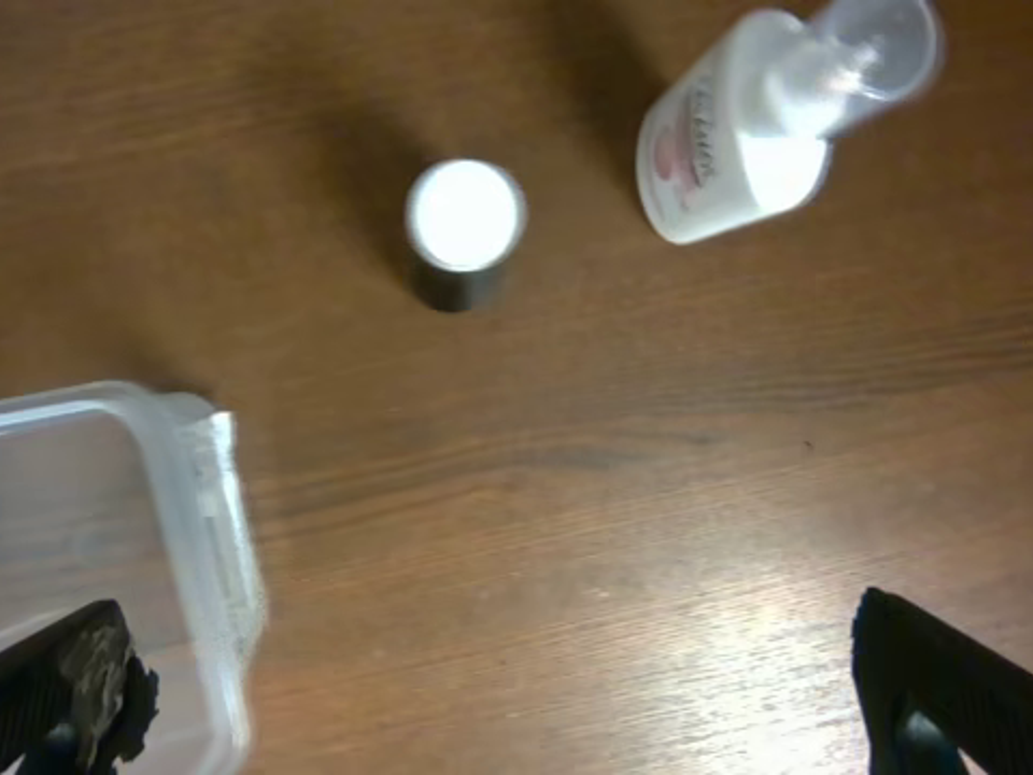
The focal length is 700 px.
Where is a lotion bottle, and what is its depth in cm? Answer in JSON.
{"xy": [795, 78], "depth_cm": 19.4}
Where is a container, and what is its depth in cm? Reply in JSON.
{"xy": [1, 513], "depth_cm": 30.2}
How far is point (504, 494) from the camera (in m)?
0.32
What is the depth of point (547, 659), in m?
0.33
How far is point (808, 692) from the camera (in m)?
0.34
